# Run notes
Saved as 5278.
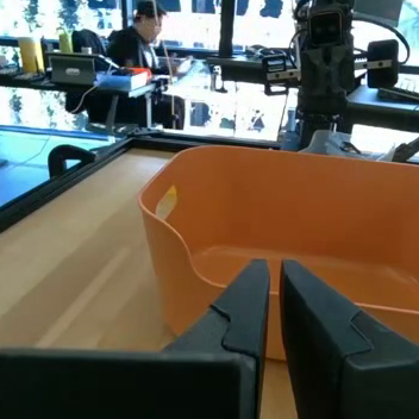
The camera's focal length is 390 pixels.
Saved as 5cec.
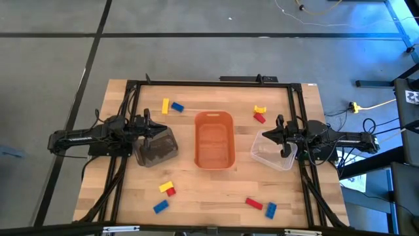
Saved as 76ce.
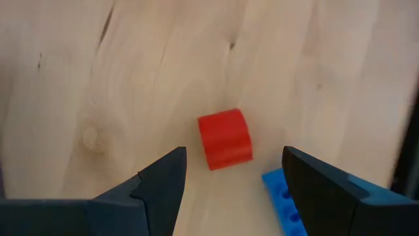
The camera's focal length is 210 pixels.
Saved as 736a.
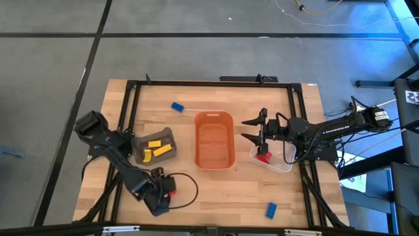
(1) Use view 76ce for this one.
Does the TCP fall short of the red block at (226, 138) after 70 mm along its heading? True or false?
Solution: False.
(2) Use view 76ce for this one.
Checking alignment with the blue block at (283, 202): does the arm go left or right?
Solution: Right.
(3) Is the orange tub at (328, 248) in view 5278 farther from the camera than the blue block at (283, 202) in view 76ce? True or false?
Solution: True.
